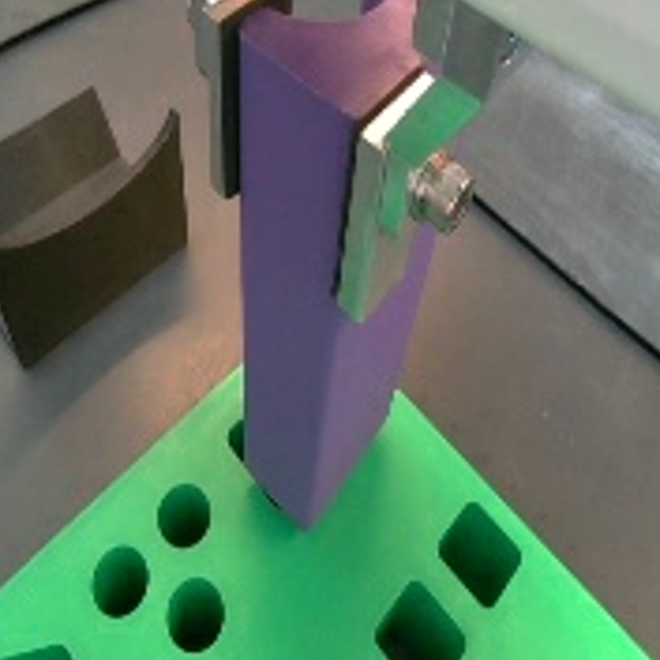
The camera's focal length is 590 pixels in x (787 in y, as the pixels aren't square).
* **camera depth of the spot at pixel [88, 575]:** 221 mm.
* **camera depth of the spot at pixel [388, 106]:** 125 mm.
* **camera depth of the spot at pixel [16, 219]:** 363 mm.
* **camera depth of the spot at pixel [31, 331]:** 309 mm.
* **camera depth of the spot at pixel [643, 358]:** 376 mm.
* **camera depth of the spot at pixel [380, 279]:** 147 mm.
